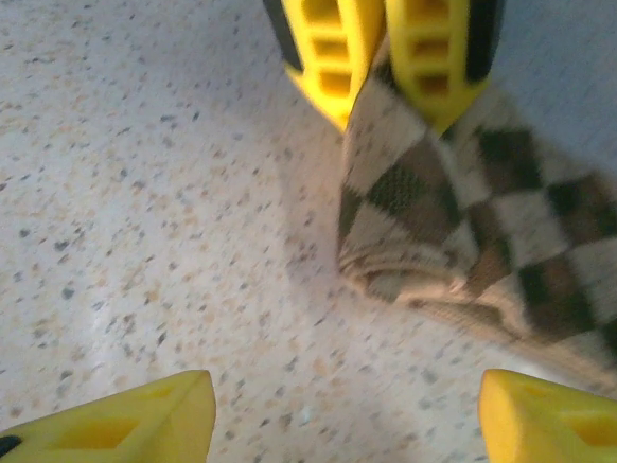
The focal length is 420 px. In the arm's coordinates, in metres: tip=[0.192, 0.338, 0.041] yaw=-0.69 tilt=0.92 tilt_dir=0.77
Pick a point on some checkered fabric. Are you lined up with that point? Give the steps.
Checkered fabric: pixel (453, 244)
Going straight down, the gripper lands at: (332, 403)
Offset right in the image ≈ 0.028 m
Offset up in the image ≈ 0.037 m
Image right, in the arm's axes = (cos(yaw), sin(yaw)) = (cos(-0.69), sin(-0.69)) = (0.771, -0.637)
Image up, in the arm's axes = (-sin(yaw), cos(yaw)) = (0.637, 0.771)
Move = offset right × image right + offset up × image up = 0.028 × (0.771, -0.637) + 0.037 × (0.637, 0.771) = (0.045, 0.011) m
Target = tip + move = (0.192, 0.338) + (0.045, 0.011) = (0.237, 0.349) m
Length of the move = √(0.045² + 0.011²) = 0.046 m
Lined up (within 0.02 m)? 0.046 ≥ 0.02, so no
